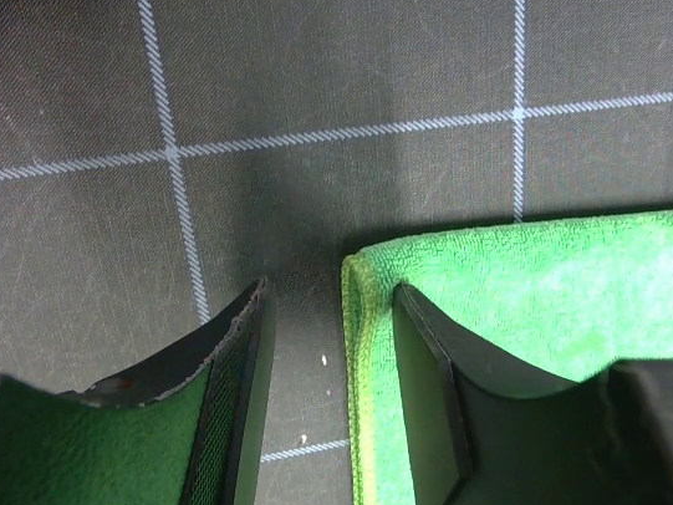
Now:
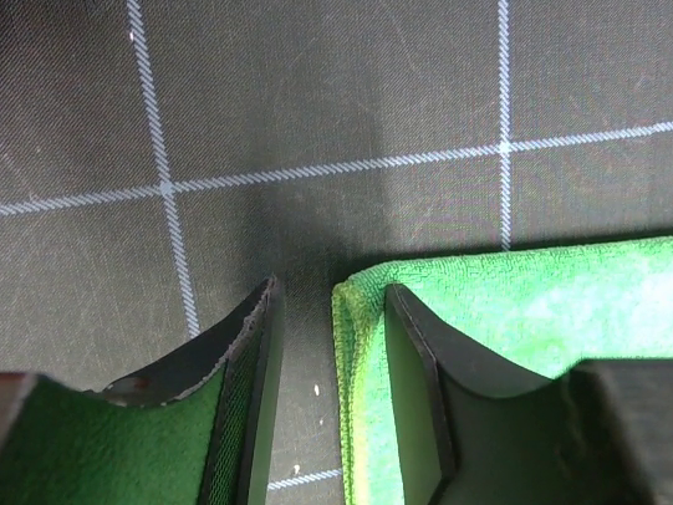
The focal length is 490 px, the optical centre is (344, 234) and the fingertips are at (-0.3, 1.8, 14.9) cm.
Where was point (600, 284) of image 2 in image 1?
[615, 256]
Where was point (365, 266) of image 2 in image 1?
[377, 240]
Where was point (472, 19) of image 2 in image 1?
out of view
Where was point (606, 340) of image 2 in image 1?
[619, 314]
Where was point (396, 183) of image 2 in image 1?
[406, 149]
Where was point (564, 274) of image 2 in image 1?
[579, 245]
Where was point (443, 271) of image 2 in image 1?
[458, 244]
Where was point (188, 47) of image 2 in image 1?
[193, 5]
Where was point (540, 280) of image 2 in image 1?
[555, 252]
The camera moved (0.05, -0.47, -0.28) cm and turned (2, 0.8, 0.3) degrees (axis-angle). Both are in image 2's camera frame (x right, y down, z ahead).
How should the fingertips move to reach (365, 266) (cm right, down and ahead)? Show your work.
In image 1: (377, 240)
Lens distortion: small
Without the rotation = (377, 240) rotated by (-2, -0.8, -0.3) degrees = (370, 257)
Parallax in y = 257 − 266 = -9 px, too small to triangulate
Depth by eye ≈ 15.6 cm
Right of the camera = (x − centre x) × depth ÷ focal length = (365 − 344) × 15.6 ÷ 490 = 0.7 cm
Down from the camera = (y − centre y) × depth ÷ focal length = (266 − 234) × 15.6 ÷ 490 = 1.0 cm
From the fingertips = (right, down, depth) − fingertips = (0.7, 1.0, 15.6) − (-0.3, 1.8, 14.9) = (1.0, -0.8, 0.7) cm
Between the fingers? maybe
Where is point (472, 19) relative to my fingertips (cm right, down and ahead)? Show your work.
In image 1: out of view, so can't triangulate
Depth by eye ≈ 14.3 cm
Right of the camera = (x − centre x) × depth ÷ focal length = (472 − 344) × 14.3 ÷ 490 = 3.7 cm
Down from the camera = (y − centre y) × depth ÷ focal length = (19 − 234) × 14.3 ÷ 490 = -6.3 cm
From the fingertips = (right, down, depth) − fingertips = (3.7, -6.3, 14.3) − (-0.3, 1.8, 14.9) = (4.0, -8.1, -0.6) cm
Between the fingers? no
